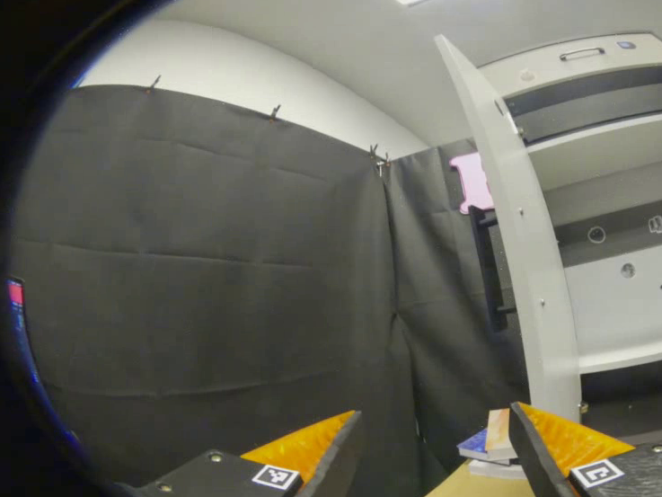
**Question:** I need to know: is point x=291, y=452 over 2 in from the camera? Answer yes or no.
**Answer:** Yes

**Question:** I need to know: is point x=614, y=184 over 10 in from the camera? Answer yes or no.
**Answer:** Yes

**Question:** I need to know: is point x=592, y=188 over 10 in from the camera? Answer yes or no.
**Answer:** Yes

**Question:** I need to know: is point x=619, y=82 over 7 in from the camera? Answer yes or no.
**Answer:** Yes

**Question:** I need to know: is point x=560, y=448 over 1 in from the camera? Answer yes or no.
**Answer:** Yes

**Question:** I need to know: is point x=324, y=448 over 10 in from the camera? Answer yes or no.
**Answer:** No

